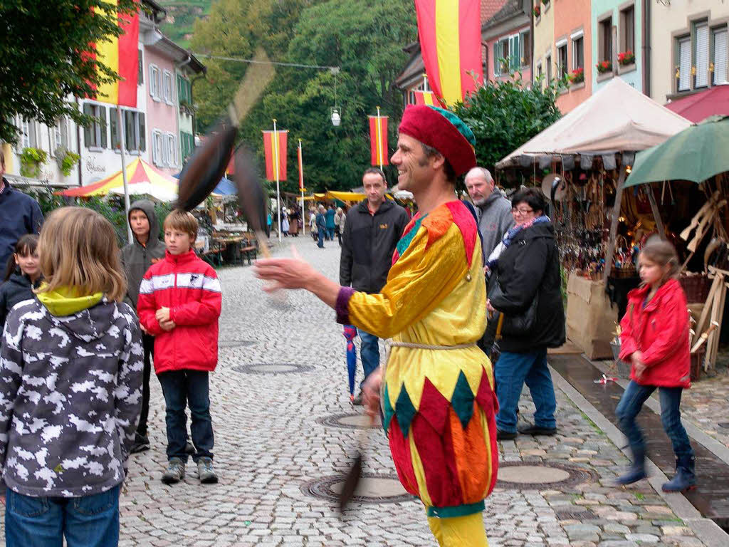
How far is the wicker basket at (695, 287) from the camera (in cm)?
1030.5
